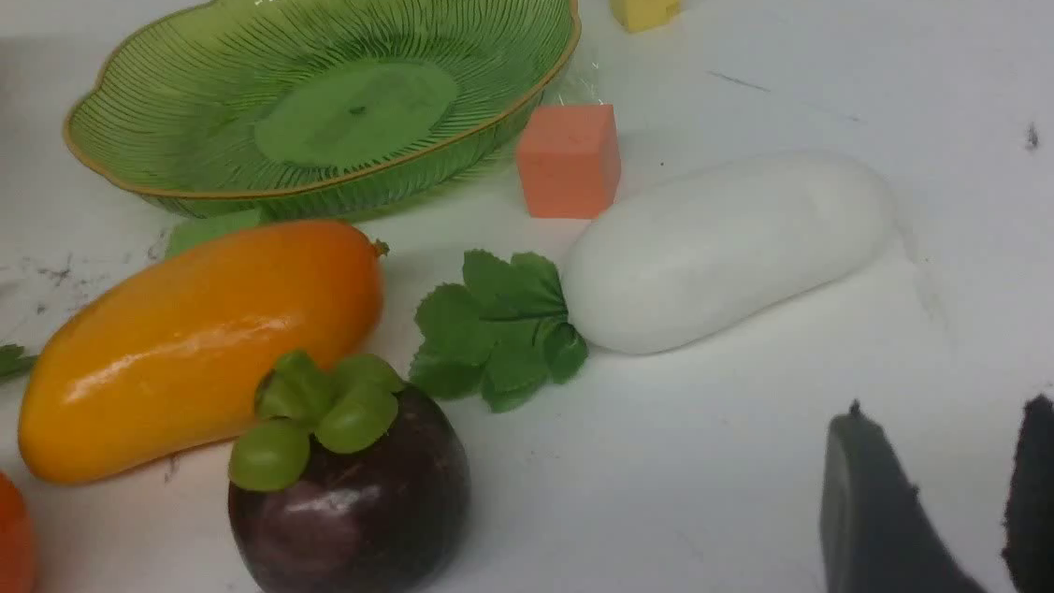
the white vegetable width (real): 55 mm
